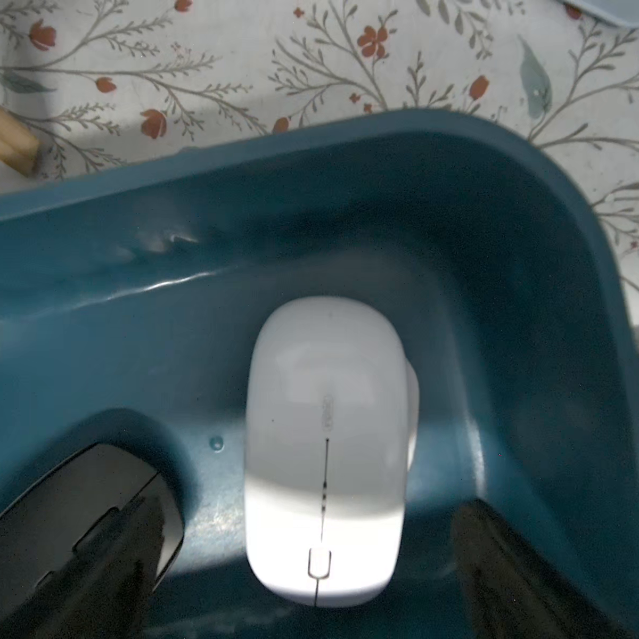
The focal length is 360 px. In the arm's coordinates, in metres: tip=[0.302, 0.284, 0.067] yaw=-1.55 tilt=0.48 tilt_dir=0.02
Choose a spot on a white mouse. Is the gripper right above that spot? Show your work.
White mouse: pixel (332, 409)
Where the gripper would land: (313, 479)
Gap right in the picture ≈ 0.006 m
Gap up in the picture ≈ 0.022 m
Picture right, in the arm's axes = (cos(yaw), sin(yaw)) = (cos(-1.55), sin(-1.55)) = (0.021, -1.000)
Picture up, in the arm's axes = (-sin(yaw), cos(yaw)) = (1.000, 0.021)
Move = gap right × picture right + gap up × picture up = 0.006 × (0.021, -1.000) + 0.022 × (1.000, 0.021) = (0.022, -0.006) m
Target = tip + move = (0.302, 0.284) + (0.022, -0.006) = (0.324, 0.278) m
Length of the move = √(0.022² + (-0.006)²) = 0.023 m
Lined up (within 0.02 m)? 0.023 ≥ 0.02, so no
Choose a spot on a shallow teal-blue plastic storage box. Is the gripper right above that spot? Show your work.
Shallow teal-blue plastic storage box: pixel (30, 325)
Where the gripper would land: (313, 479)
Gap right in the picture ≈ -0.116 m
Gap up in the picture ≈ 0.046 m
Picture right, in the arm's axes = (cos(yaw), sin(yaw)) = (cos(-1.55), sin(-1.55)) = (0.021, -1.000)
Picture up, in the arm's axes = (-sin(yaw), cos(yaw)) = (1.000, 0.021)
Move = gap right × picture right + gap up × picture up = -0.116 × (0.021, -1.000) + 0.046 × (1.000, 0.021) = (0.044, 0.117) m
Target = tip + move = (0.302, 0.284) + (0.044, 0.117) = (0.346, 0.401) m
Length of the move = √(0.044² + 0.117²) = 0.125 m
Lined up (within 0.02 m)? 0.125 ≥ 0.02, so no
